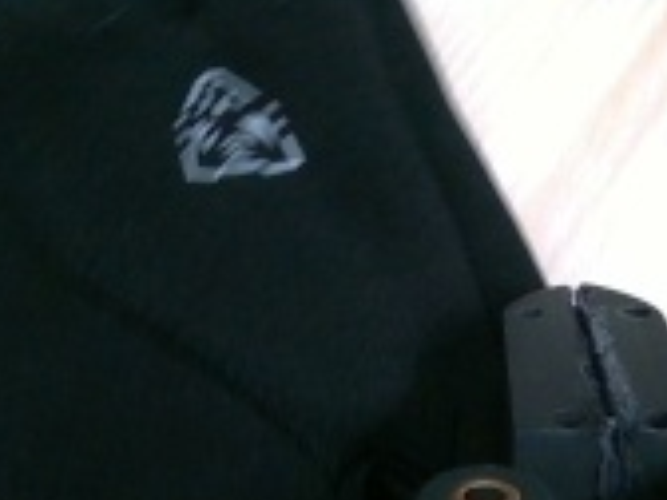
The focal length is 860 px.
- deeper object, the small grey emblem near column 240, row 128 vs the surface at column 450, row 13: surface at column 450, row 13
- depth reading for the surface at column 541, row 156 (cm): 13
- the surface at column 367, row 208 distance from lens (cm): 11
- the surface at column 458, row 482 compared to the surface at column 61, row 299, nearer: surface at column 458, row 482
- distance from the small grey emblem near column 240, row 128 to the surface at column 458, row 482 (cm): 6
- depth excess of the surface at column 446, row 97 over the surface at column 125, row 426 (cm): 4
